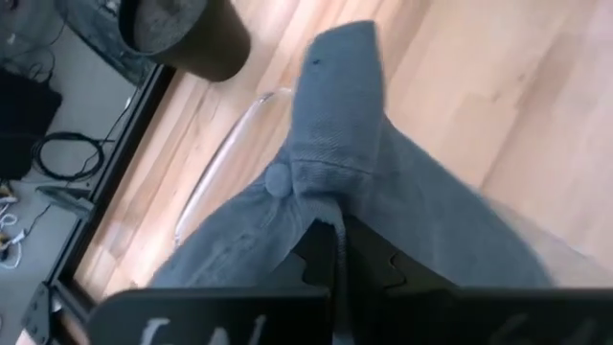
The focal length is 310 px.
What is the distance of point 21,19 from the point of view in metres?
2.131

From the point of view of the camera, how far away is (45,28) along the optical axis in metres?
2.012

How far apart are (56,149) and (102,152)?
0.373 metres

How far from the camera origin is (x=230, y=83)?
377mm

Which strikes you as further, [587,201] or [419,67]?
[419,67]

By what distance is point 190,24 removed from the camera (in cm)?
29.8

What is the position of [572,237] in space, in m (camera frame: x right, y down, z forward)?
(0.200, 0.046, 0.233)

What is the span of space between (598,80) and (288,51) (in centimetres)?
28.4

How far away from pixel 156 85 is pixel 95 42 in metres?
1.175

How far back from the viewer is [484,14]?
0.285m

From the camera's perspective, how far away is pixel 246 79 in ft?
1.212

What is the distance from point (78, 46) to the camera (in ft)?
6.103

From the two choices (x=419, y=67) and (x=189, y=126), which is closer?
(x=419, y=67)

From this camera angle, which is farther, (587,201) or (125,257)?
(125,257)

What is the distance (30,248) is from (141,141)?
193.9 cm

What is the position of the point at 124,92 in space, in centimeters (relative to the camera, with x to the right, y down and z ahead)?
(-98.0, -44.5, 163.7)

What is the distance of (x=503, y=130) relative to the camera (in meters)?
0.262

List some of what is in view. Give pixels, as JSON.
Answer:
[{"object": "top button", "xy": [278, 179]}, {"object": "grey hat", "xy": [384, 192]}]
